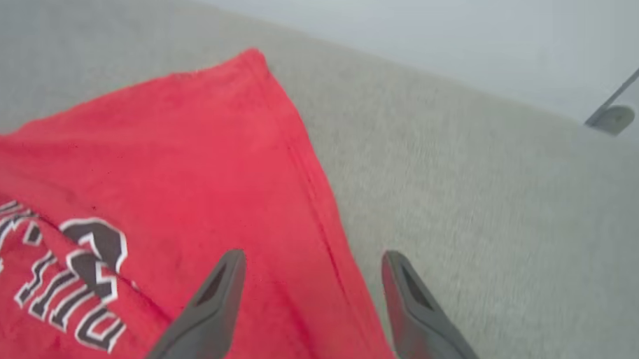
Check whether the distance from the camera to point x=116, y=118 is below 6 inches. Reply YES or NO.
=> NO
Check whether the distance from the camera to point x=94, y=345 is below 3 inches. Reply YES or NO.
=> NO
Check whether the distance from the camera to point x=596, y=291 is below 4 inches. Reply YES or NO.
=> NO
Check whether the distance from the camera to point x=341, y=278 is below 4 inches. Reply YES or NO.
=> NO
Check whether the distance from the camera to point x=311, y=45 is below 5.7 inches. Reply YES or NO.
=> NO
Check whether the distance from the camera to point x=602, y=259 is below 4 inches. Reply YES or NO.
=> NO
